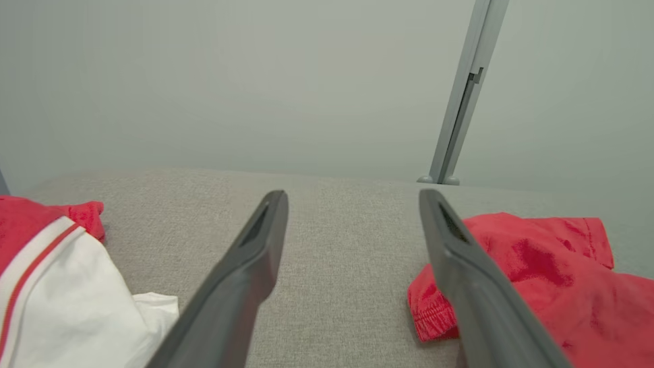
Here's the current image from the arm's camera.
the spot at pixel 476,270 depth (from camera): 7.0 centimeters
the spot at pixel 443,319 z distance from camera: 21.4 centimeters
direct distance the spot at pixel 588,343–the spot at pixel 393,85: 56.0 centimeters
